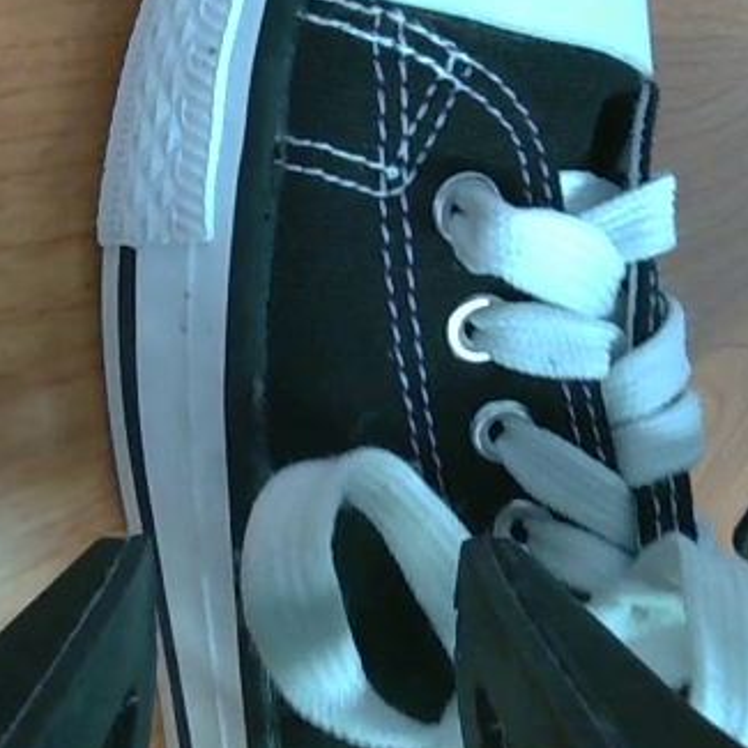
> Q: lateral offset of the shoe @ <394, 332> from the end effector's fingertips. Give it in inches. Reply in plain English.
The left/right gap between the gripper fingers and the shoe @ <394, 332> measures 0.4 in right.
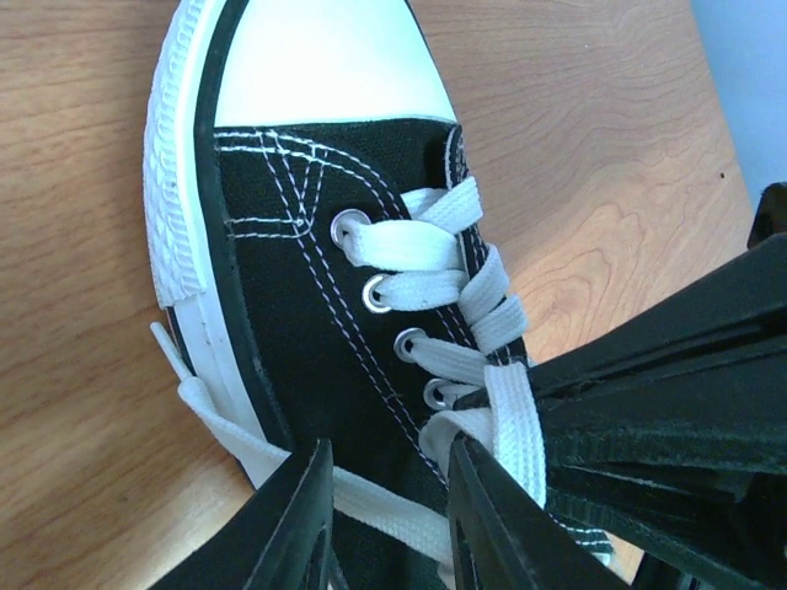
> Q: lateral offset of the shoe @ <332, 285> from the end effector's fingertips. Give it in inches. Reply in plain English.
The left/right gap between the gripper fingers and the shoe @ <332, 285> measures 0.5 in left.
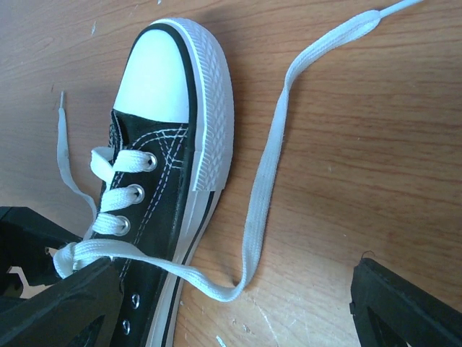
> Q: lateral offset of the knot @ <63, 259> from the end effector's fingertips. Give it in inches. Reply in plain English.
The left/right gap between the gripper fingers and the knot @ <63, 259> measures 3.2 in left.
